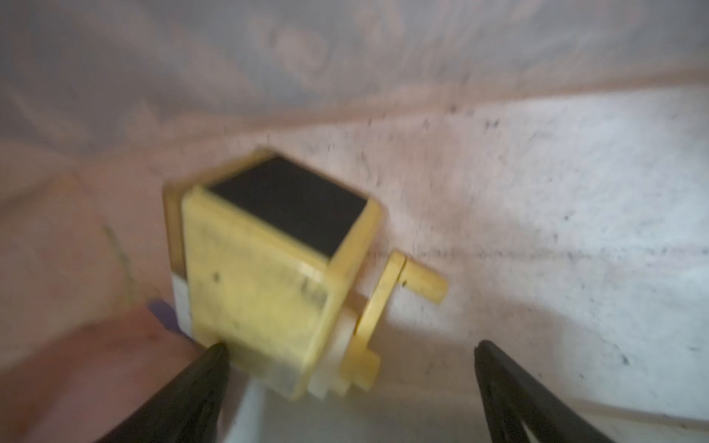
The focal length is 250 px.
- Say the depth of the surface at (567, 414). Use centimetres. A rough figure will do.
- 6 cm
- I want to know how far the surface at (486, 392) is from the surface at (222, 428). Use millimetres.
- 116 mm
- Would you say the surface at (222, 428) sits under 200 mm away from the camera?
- yes
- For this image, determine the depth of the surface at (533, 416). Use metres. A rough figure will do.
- 0.07 m
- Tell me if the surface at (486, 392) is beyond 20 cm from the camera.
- no
